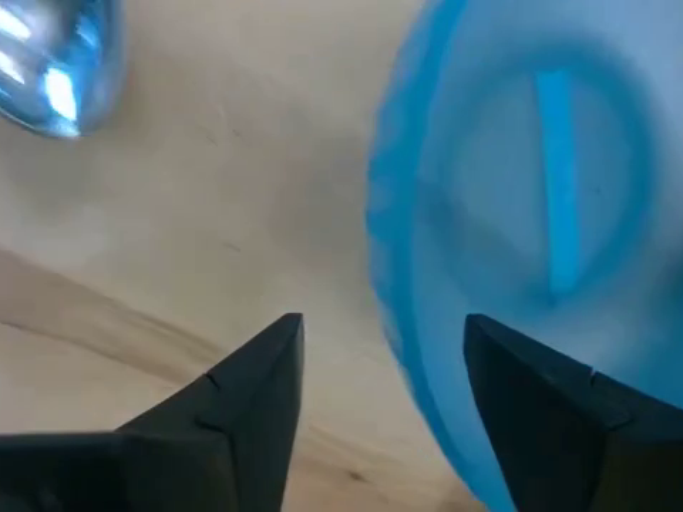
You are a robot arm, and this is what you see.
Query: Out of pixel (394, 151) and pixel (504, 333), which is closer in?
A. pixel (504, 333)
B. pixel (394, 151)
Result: A
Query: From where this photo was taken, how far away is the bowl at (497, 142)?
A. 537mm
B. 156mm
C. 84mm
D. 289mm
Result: B
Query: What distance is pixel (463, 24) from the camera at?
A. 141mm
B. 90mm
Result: A
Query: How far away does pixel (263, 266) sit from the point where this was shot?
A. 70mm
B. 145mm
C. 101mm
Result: B
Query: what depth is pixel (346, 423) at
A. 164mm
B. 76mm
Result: A
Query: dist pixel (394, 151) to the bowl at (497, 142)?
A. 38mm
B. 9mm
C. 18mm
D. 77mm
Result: A
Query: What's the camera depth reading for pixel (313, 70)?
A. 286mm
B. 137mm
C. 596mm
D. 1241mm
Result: B
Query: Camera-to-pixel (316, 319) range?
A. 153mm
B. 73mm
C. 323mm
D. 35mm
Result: A
